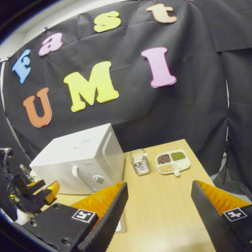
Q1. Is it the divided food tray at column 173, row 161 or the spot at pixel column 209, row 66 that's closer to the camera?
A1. divided food tray at column 173, row 161

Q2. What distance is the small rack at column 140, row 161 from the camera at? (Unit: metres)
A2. 0.544

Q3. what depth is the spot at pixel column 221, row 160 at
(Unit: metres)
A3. 0.962

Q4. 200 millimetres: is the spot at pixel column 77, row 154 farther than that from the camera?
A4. yes

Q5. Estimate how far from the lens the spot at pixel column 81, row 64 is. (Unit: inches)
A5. 30.7

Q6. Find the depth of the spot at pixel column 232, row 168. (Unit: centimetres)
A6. 83.8

